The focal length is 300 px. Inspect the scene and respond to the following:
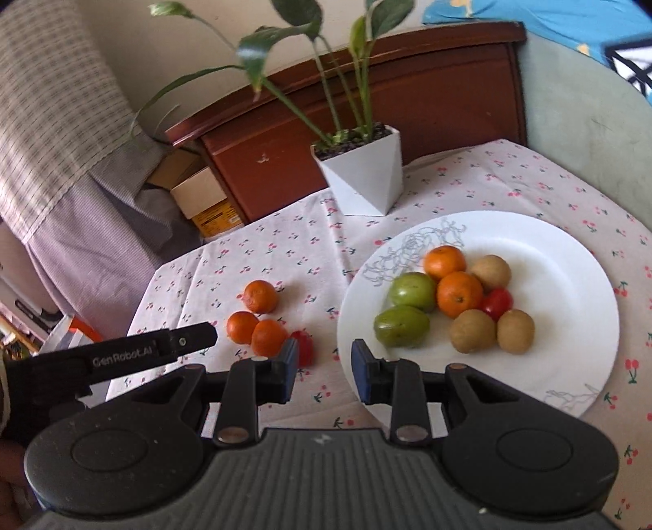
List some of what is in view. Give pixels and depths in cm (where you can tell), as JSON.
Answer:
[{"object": "small red fruit", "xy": [304, 347]}, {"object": "white plate", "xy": [571, 261], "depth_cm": 16.7}]

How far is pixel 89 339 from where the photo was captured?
38.2 cm

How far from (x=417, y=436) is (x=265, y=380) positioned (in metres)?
0.052

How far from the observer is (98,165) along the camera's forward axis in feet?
1.335

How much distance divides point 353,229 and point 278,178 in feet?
0.438

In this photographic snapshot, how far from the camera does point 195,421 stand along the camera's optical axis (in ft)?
0.225

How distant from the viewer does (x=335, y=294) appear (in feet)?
0.845

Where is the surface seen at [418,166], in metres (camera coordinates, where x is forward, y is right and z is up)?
(0.367, 0.127, 0.142)

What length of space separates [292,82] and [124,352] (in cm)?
30.3

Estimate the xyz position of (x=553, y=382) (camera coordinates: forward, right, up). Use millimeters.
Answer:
(125, 130, -61)

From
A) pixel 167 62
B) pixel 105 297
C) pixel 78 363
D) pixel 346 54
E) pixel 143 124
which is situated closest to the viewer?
pixel 78 363

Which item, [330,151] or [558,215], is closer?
[558,215]

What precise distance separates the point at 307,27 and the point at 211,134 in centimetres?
23.4

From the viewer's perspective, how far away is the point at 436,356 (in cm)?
17.6

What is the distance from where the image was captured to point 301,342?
0.706 ft

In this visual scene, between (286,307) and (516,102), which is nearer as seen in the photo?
(286,307)

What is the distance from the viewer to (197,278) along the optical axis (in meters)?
0.363

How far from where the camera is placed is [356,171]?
0.285 metres
